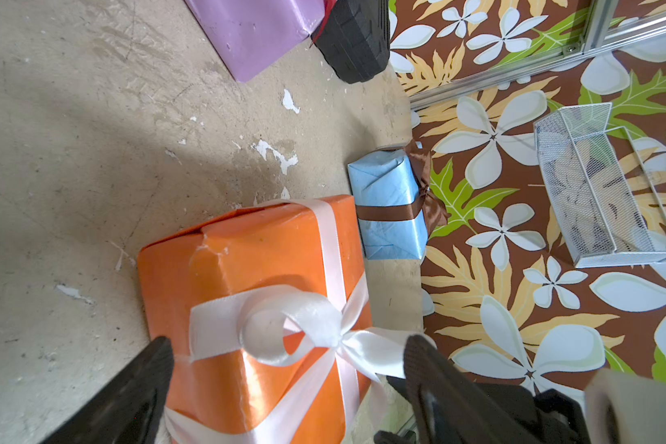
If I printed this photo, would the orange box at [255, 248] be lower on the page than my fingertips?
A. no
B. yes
A.
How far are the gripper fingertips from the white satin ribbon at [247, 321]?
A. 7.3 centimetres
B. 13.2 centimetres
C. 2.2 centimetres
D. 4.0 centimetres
C.
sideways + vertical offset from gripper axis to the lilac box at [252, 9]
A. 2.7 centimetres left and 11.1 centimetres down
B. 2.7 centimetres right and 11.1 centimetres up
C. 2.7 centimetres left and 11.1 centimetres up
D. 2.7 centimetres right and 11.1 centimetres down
C.
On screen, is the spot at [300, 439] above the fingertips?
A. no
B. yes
A.
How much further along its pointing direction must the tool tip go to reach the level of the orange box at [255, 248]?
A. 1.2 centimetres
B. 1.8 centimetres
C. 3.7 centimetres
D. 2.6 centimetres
C.
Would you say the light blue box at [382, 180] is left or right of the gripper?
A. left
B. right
B.
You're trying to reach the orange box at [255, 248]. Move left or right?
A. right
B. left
B.
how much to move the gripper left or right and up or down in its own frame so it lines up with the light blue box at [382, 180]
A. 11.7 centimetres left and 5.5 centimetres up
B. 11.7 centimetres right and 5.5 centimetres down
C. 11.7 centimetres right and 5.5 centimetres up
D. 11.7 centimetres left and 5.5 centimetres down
B.
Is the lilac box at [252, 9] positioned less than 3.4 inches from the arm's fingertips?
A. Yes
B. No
B.
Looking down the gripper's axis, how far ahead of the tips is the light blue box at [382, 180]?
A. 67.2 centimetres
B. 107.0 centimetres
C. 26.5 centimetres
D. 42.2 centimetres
C.
